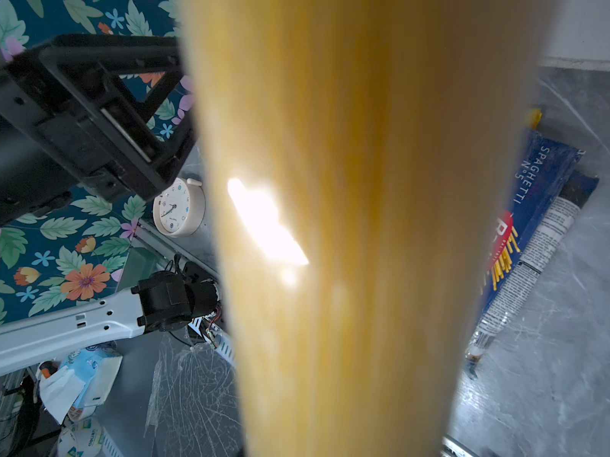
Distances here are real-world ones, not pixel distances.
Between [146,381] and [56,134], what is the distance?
26.72 inches

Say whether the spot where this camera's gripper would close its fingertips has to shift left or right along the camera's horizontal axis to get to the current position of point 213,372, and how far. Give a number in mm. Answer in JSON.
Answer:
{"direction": "left", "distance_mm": 189}

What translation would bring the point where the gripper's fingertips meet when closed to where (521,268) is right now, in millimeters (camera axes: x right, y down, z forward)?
(250, -2, 185)

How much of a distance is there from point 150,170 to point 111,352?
2.451 feet

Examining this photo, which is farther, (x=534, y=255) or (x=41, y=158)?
(x=534, y=255)

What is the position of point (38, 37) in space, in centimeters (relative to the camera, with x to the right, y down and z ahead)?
(-45.3, -30.9, 49.3)

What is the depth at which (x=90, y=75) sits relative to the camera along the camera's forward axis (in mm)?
121

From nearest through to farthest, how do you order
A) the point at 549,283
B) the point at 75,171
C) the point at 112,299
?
the point at 75,171 < the point at 549,283 < the point at 112,299

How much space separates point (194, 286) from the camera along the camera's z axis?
53.2 cm

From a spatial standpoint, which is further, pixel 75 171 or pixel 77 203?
pixel 77 203

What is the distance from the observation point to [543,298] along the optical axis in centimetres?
29.4

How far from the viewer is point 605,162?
0.27 m

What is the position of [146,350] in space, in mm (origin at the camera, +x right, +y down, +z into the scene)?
(-362, 266, 657)

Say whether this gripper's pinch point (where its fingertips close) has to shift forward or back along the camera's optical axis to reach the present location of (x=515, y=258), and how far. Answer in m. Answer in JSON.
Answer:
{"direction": "forward", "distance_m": 0.172}

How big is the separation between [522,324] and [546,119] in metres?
0.26

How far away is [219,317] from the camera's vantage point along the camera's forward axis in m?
0.55

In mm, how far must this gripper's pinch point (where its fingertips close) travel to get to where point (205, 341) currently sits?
545

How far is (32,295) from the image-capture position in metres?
0.63

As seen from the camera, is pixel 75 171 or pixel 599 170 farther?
pixel 599 170

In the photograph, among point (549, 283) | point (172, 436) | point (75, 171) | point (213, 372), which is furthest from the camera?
point (172, 436)

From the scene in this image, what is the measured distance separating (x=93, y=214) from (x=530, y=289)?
845 millimetres

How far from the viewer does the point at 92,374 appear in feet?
2.16

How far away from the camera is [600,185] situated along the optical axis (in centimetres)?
27.1

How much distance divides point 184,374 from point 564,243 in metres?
0.71

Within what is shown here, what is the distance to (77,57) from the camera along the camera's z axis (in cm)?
11.5

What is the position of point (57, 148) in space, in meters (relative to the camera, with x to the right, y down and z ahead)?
(-0.117, -0.036, 0.138)

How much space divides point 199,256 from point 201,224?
6.8 cm
